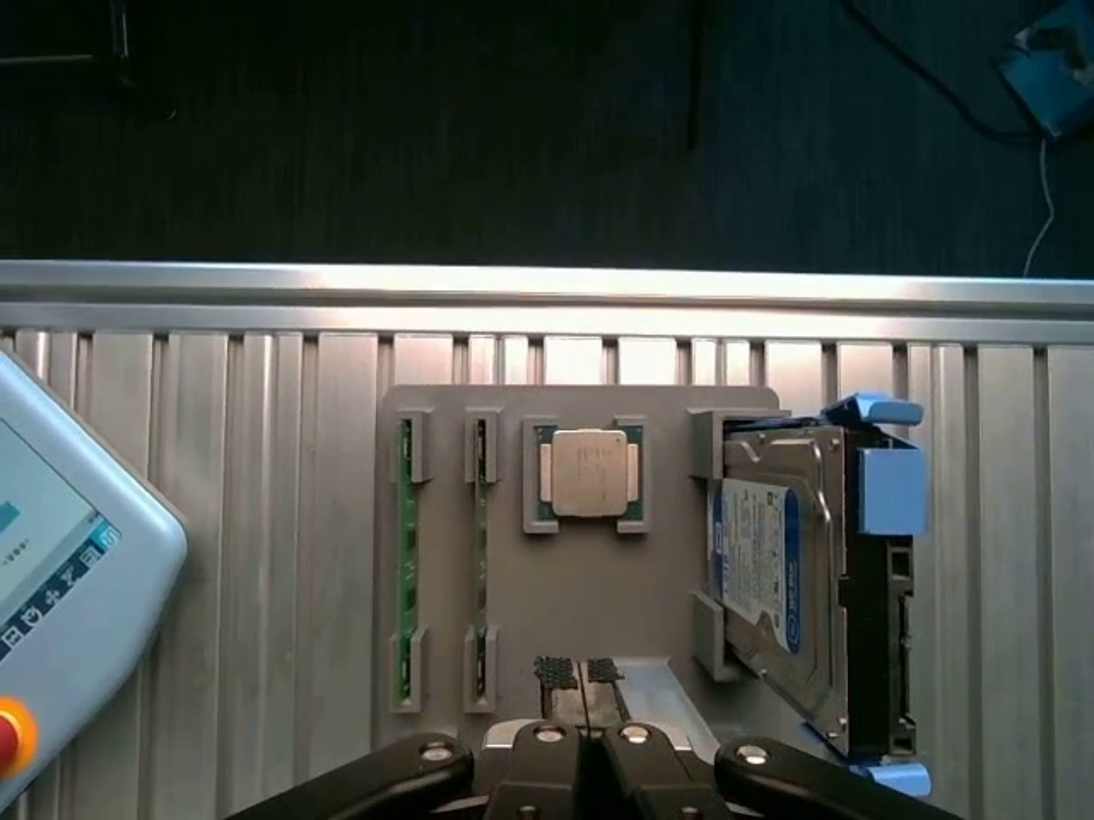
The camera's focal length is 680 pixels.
Any idea how wide the square silver processor chip at column 587, row 456 is? Answer in cm. Tell me briefly.
That'd be about 3.7 cm.
Guess how far the grey plastic holder tray is from the lens. Answer in cm. Tell me briefly.
Somewhere near 34.7 cm.
Now find how far the square silver processor chip at column 587, row 456 is from the hard drive at column 817, row 503. Answer in cm. Tell me briefly.
Around 13.7 cm.
